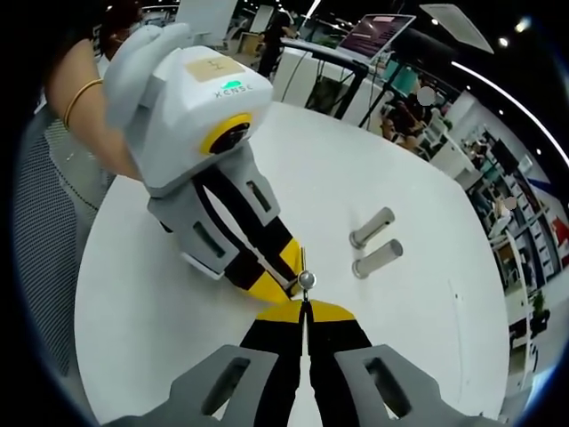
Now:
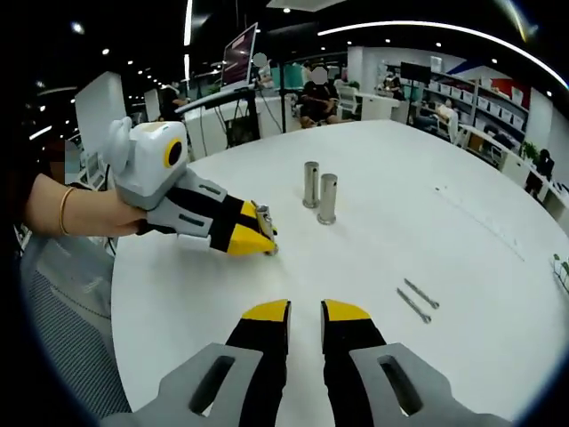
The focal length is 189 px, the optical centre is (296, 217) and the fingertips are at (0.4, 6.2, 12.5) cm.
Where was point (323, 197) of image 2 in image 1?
[375, 254]
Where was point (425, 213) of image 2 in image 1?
[432, 316]
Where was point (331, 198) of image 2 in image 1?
[380, 260]
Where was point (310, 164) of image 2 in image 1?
[388, 213]
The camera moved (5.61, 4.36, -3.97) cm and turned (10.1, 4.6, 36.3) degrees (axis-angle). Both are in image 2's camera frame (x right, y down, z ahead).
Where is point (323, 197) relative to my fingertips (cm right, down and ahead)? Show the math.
Same point in image 1: (375, 254)
Lens distortion: too large to triangulate
Depth by eye ≈ 22.4 cm
Right of the camera = (x − centre x) × depth / focal length = (323 − 296) × 22.4 / 189 = 3.2 cm
Down from the camera = (y − centre y) × depth / focal length = (197 − 217) × 22.4 / 189 = -2.4 cm
Offset = (right, down, depth) − fingertips = (3.2, -2.4, 22.4) − (0.4, 6.2, 12.5) = (2.8, -8.6, 9.9) cm
If I closed now, would that point be between the fingertips? no
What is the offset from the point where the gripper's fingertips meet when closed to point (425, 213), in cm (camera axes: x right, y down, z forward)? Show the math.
Same point in image 1: (432, 316)
Lens distortion: noticeable, but triangulation still works here
Corrected for the turn = (432, 316) rotated by (-10.1, -4.6, -36.3) degrees = (460, 252)
Parallax in y = 252 − 213 = 39 px
Pixels from centre = 252 − 217 = 35 px
Depth = (focal length × move down − pixels from centre × move ahead) / parallax = (189 × 4.36 − 35 × (-3.97)) / 39 = (824.04 − (-138.95)) / 39 = 962.99 / 39 = 24.7 cm
Right of the camera ≈ 20.3 cm
Down from the camera ≈ -0.6 cm
Offset = (right, down, depth) − fingertips = (20.3, -0.6, 24.7) − (0.4, 6.2, 12.5) = (19.9, -6.8, 12.2) cm
If I closed now, would that point be between the fingertips? no
